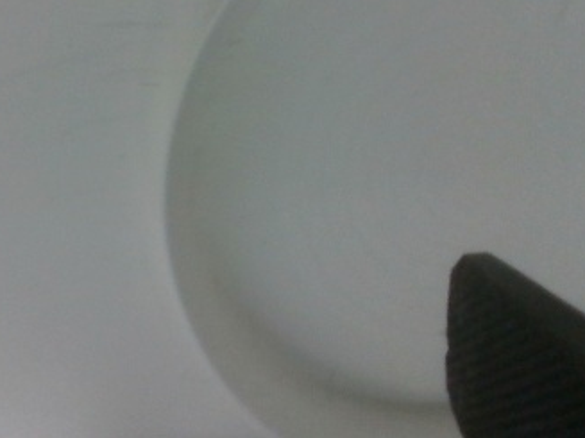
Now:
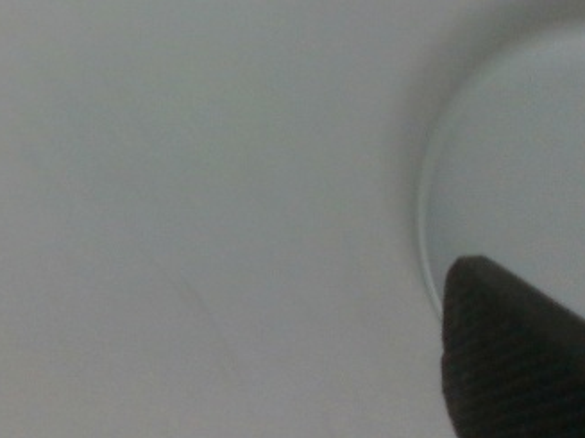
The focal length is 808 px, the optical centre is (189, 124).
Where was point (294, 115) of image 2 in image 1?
out of view
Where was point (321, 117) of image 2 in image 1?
out of view
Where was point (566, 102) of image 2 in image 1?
out of view
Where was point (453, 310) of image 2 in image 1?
on the gripper
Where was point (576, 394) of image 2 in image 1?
on the gripper
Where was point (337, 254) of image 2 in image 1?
out of view
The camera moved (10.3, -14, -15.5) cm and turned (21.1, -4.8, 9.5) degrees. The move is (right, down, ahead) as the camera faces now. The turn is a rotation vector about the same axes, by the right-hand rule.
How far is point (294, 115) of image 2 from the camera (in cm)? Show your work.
In image 1: out of view, so can't triangulate
Depth ≈ 40.1 cm
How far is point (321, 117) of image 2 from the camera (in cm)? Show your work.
In image 1: out of view, so can't triangulate
Depth ≈ 40.1 cm
